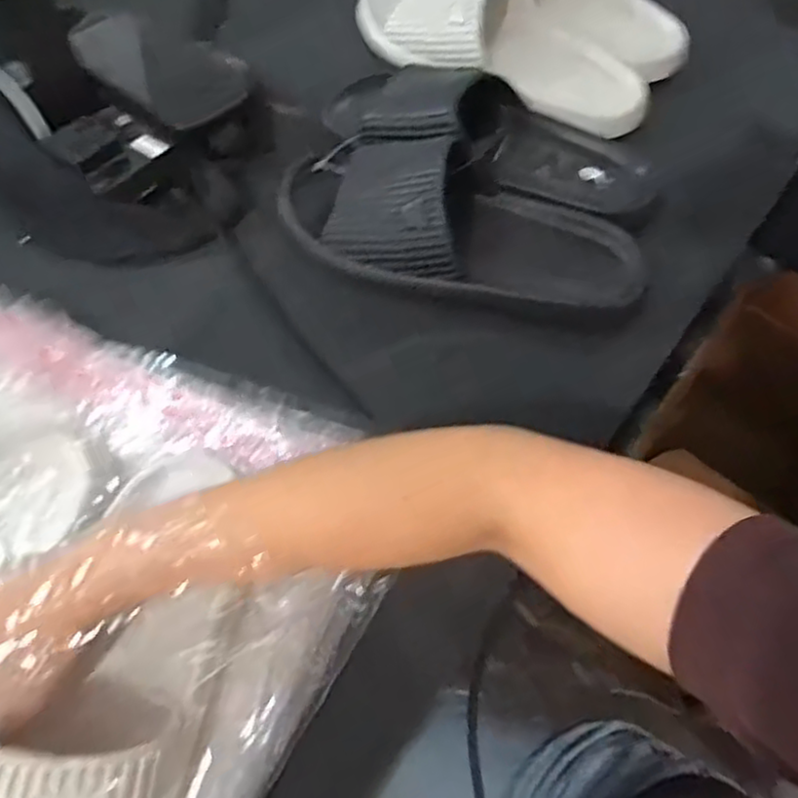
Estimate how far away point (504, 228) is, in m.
0.47
